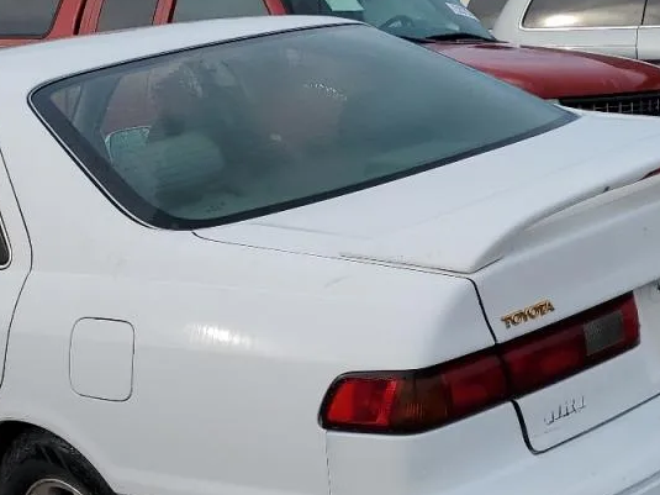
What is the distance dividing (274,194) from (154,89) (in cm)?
57

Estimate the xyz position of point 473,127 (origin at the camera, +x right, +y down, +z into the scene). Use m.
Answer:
(0.37, -0.31, 3.50)

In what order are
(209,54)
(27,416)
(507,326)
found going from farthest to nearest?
(209,54)
(27,416)
(507,326)

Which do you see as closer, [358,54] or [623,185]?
[623,185]

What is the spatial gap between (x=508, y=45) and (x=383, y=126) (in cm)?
491

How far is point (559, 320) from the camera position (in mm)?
2530

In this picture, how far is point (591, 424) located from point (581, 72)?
4.71 meters

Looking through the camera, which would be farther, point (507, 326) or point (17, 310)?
point (17, 310)

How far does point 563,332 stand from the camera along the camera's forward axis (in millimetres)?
2547

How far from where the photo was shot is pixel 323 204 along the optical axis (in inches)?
117

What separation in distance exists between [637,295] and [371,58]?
1402mm

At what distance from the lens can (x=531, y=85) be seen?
6819 millimetres

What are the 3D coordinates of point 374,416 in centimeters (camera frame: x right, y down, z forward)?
(8, 31, 237)

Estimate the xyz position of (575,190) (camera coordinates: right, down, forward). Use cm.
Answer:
(50, -11, 270)

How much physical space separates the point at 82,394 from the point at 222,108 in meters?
0.93

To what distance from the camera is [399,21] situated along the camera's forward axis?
8.32 metres

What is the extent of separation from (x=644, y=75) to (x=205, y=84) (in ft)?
13.9

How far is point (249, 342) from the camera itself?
254 cm

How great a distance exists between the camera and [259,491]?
253 cm

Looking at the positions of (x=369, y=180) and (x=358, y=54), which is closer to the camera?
(x=369, y=180)

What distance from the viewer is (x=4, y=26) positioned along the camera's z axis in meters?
9.38

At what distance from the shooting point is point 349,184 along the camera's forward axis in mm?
3102

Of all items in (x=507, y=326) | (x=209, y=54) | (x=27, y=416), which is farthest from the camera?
(x=209, y=54)
